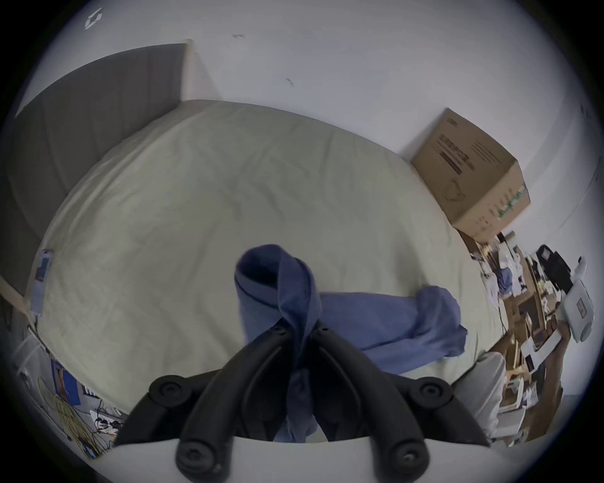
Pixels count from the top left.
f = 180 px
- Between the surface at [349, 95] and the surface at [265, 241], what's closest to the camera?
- The surface at [265, 241].
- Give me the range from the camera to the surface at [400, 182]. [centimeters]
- Its depth is about 69.5 centimeters.
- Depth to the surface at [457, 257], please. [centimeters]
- Estimated at 53.3 centimeters.
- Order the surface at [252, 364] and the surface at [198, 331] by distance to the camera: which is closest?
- Going with the surface at [252, 364].
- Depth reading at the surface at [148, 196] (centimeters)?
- Roughly 28.4 centimeters.
